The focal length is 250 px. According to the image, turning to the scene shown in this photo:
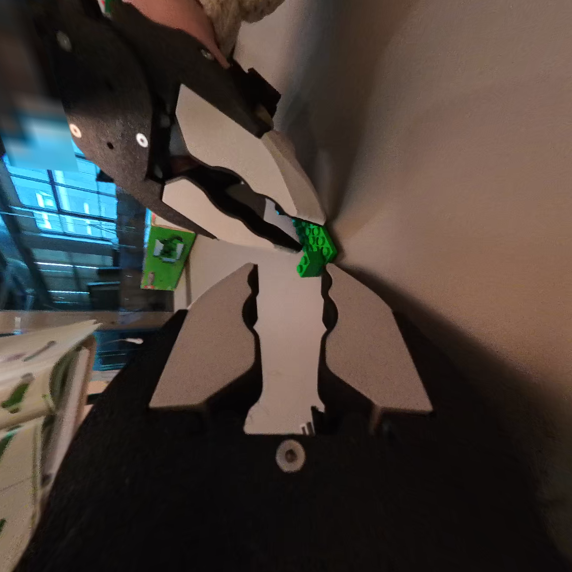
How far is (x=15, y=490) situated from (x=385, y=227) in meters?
0.433

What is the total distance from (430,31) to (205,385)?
163 millimetres

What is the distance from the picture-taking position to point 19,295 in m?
4.290

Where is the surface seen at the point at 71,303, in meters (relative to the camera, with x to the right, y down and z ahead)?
(-4.045, 0.327, 4.680)

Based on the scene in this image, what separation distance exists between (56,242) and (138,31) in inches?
240.02

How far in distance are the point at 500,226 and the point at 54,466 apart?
45.6 cm

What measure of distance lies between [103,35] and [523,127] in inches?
6.27

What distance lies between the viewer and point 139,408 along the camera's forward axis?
62 millimetres

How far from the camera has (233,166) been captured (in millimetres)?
127

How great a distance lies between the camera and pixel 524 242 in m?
0.075

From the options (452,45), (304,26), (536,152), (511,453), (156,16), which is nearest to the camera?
(511,453)

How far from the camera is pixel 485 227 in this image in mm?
84

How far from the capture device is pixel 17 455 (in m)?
0.277

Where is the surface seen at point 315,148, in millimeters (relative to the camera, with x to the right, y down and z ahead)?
(20, -93, 168)

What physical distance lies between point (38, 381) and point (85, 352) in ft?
0.297

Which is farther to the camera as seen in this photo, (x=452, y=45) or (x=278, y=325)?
(x=278, y=325)

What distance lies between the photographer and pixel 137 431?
57mm

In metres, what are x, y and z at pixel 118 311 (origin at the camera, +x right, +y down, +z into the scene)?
(-2.403, 0.367, 3.560)

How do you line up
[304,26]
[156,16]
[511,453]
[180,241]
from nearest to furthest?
[511,453], [156,16], [304,26], [180,241]

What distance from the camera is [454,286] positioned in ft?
0.298

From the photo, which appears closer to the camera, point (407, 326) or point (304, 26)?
point (407, 326)

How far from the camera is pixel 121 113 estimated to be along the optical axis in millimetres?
121

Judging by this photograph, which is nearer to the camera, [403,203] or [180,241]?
[403,203]
